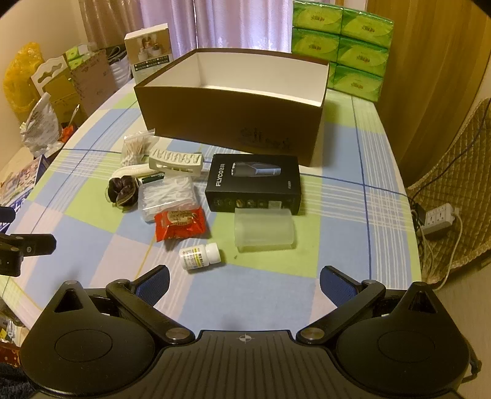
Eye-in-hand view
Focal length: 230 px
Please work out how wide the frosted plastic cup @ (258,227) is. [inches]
2.0 inches
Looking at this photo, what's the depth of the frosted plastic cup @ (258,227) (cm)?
28.9 centimetres
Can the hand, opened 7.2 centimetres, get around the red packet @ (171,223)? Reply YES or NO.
YES
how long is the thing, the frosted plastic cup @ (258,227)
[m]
0.075 metres
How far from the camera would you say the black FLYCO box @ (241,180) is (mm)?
304 millimetres
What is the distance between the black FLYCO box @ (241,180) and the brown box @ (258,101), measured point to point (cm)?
11.9 centimetres
